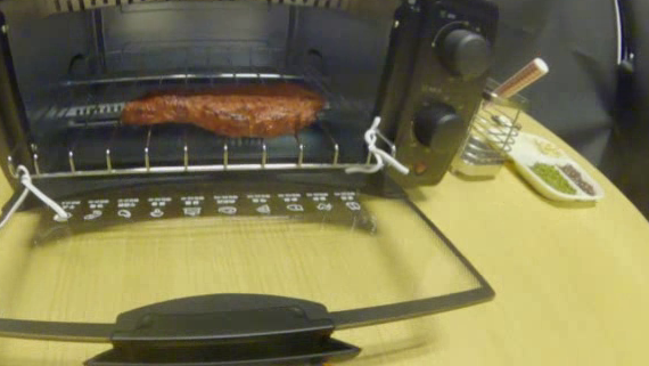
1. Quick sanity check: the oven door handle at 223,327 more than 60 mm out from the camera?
yes
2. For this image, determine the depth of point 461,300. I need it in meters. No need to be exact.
~0.18 m
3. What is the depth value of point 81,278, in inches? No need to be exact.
~7 in
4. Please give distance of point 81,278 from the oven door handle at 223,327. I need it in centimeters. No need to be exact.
~12 cm
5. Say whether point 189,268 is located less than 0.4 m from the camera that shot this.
yes
